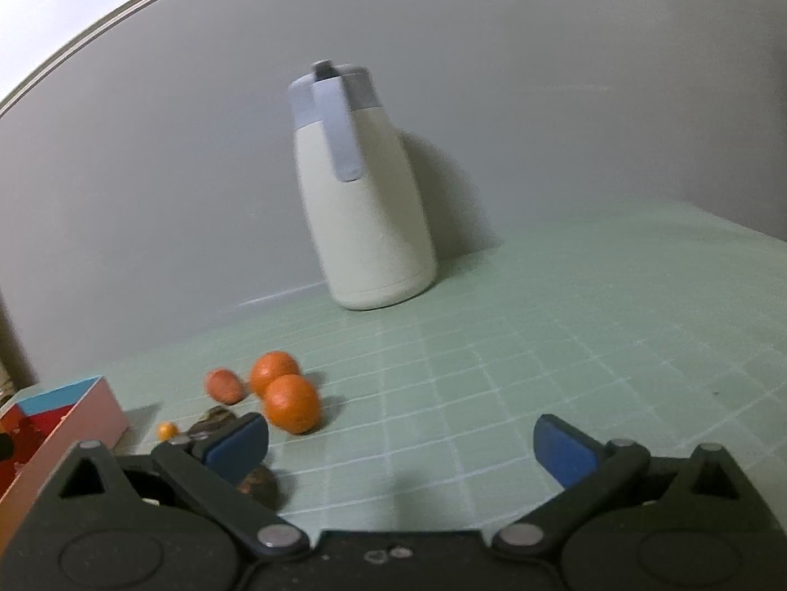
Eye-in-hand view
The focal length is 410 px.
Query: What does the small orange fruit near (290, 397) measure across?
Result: Roughly 1.5 inches
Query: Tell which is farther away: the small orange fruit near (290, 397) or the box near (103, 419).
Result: The box
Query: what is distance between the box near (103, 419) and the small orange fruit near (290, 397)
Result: Roughly 8.1 inches
